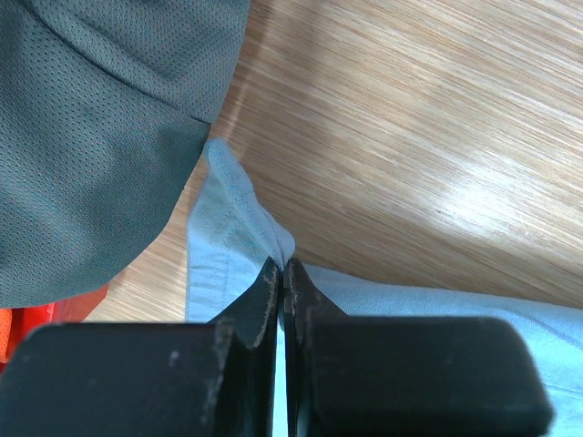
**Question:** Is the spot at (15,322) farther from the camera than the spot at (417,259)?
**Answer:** No.

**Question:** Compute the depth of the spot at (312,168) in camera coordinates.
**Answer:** 0.180 m.

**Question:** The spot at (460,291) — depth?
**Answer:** 0.191 m.

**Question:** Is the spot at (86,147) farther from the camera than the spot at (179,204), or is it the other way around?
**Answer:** The spot at (179,204).

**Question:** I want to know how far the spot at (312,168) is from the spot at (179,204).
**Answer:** 0.080 m.

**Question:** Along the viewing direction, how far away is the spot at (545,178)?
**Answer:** 0.161 m.

